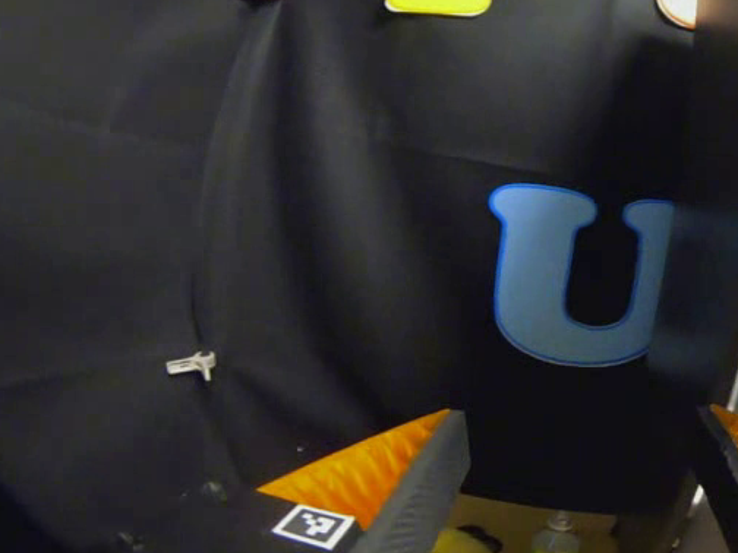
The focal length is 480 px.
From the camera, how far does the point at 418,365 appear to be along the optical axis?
0.74m

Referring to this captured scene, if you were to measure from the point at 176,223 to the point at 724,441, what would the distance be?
0.76 m

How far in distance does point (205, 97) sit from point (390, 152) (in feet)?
1.10

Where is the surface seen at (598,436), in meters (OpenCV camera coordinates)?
(0.333, 0.309, 0.655)

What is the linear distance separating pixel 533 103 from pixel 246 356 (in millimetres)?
685

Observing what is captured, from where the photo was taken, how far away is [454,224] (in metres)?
0.68

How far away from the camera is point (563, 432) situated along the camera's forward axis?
2.230 feet

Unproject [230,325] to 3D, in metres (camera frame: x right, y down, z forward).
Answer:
(-0.258, 0.105, 0.825)

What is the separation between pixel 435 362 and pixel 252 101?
56.5 centimetres

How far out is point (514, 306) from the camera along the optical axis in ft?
2.17

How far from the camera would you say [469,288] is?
686 millimetres

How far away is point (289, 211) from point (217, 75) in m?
0.28

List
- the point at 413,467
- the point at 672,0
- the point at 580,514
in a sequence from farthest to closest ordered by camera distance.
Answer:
1. the point at 580,514
2. the point at 672,0
3. the point at 413,467

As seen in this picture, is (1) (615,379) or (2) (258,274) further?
(2) (258,274)

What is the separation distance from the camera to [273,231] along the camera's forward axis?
2.569 feet

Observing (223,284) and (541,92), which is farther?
(223,284)

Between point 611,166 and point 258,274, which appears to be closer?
point 611,166

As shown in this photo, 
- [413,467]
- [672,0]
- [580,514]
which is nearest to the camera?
[413,467]

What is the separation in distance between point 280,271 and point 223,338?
18.9cm

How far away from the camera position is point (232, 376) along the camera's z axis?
0.84 metres

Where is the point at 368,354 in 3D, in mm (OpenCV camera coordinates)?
(-8, 144, 770)

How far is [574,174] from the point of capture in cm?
59.3

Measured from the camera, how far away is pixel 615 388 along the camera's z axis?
62.7 cm
